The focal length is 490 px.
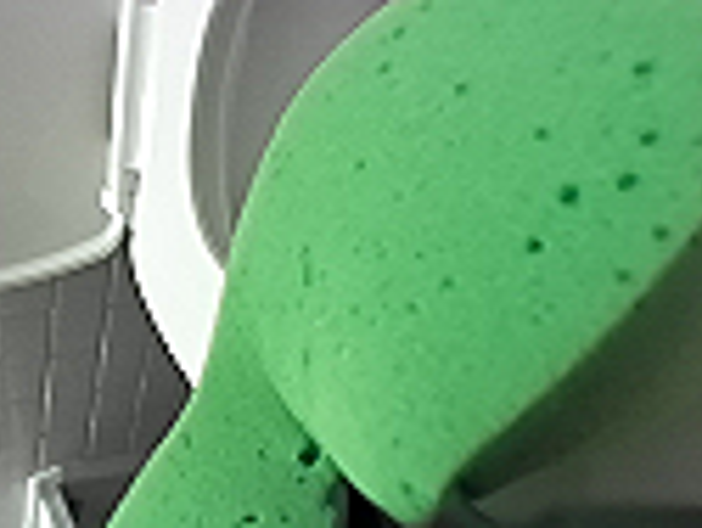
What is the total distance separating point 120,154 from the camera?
1.173 ft

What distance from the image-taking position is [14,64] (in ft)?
1.20

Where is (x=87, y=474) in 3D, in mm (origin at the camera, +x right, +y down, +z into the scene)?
(-462, 370, 807)

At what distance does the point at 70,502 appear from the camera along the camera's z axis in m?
0.79

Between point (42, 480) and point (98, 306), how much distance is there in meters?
0.32

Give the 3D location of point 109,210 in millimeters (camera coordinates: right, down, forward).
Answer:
(-194, -43, 376)

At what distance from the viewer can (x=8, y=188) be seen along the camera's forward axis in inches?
14.37

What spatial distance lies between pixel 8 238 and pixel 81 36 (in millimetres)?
177

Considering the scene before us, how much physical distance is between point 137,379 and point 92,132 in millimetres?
571

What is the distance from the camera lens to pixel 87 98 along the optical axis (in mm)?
389

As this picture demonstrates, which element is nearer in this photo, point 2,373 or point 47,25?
point 47,25

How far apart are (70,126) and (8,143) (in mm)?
50

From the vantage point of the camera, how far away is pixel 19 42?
36.5cm

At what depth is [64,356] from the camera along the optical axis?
0.72 metres

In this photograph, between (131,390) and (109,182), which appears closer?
(109,182)

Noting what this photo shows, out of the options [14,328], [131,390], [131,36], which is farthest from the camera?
[131,390]

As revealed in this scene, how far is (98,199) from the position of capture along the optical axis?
0.38 meters
